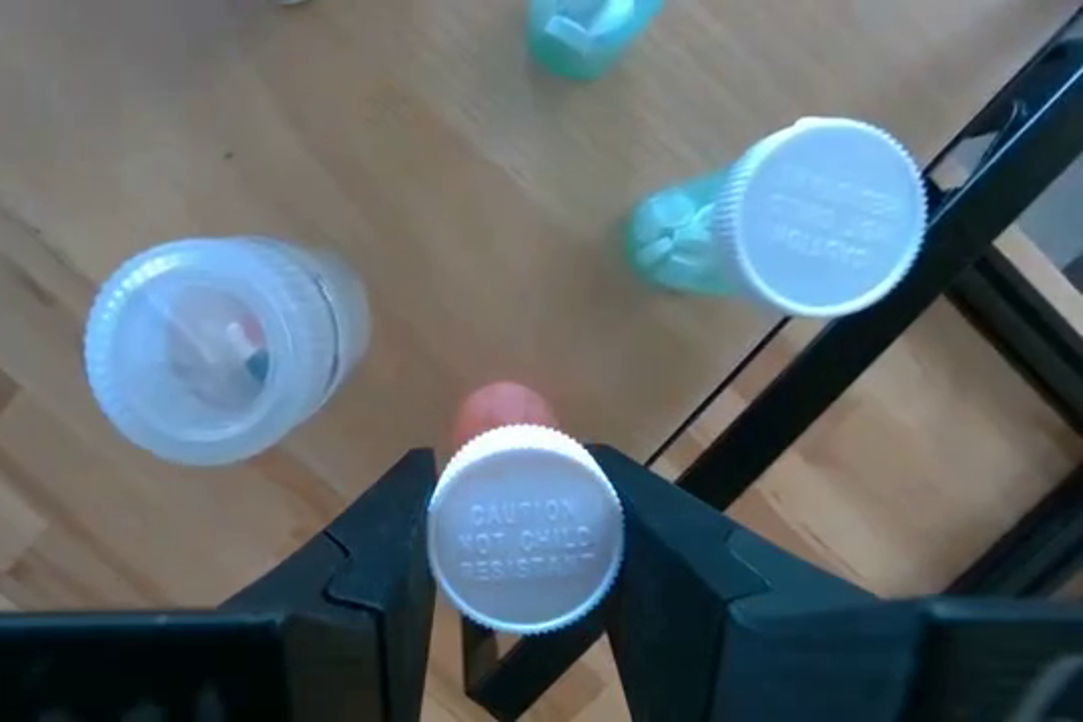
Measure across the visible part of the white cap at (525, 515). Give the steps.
True size ~ 2.7 cm
Opposite edges: (525, 426), (525, 632)
Apparent size = 632 - 426 = 206 px
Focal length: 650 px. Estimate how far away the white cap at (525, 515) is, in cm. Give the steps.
Distance from the camera = focal length * true size / apparent size = 650 * 2.7 / 206 = 8.5 cm
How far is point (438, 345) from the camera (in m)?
0.149
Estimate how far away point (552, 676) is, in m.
0.126
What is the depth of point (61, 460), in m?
0.304
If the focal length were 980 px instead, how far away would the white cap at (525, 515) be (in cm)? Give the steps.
Distance from the camera = focal length * true size / apparent size = 980 * 2.7 / 206 = 12.8 cm
